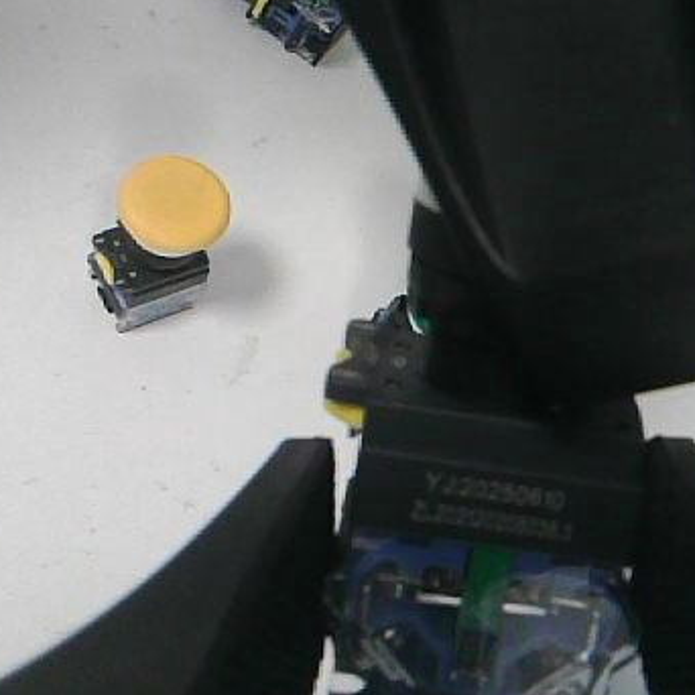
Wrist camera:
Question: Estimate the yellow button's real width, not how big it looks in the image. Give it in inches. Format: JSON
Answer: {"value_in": 1.5}

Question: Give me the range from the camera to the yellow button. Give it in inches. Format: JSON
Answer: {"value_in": 13.9}

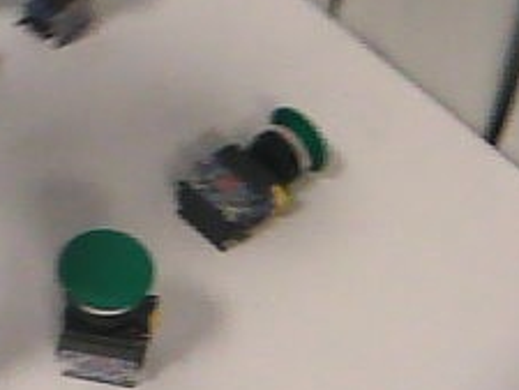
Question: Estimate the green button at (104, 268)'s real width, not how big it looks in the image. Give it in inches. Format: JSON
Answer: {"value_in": 1.5}

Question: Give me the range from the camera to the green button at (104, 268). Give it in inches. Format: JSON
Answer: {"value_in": 18.1}

